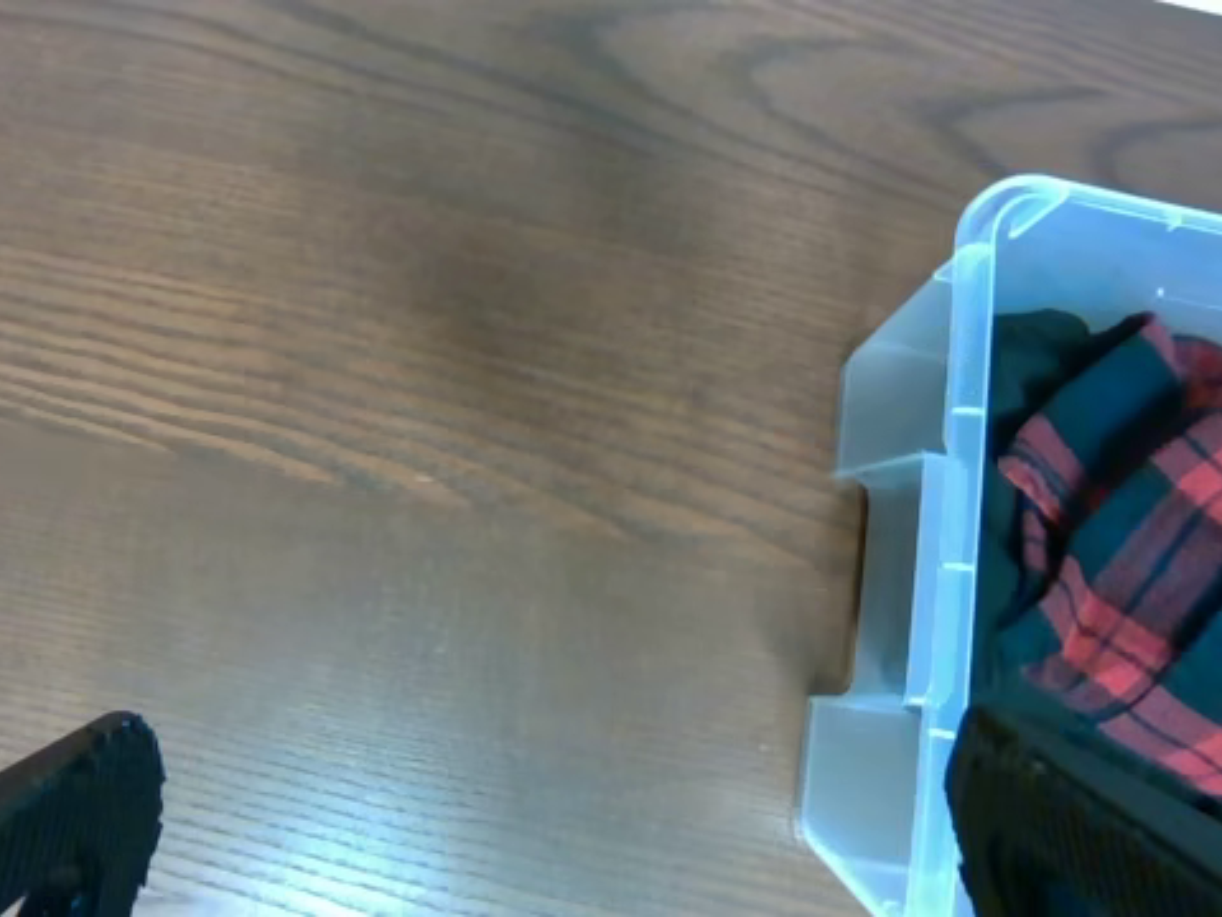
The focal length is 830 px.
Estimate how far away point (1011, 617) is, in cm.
31.2
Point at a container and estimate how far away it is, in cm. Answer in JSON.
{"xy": [1070, 245], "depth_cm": 29.9}
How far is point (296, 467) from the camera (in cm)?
37.1
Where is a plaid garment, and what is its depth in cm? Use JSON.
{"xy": [1172, 467], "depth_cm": 29.5}
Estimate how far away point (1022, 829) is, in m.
0.072
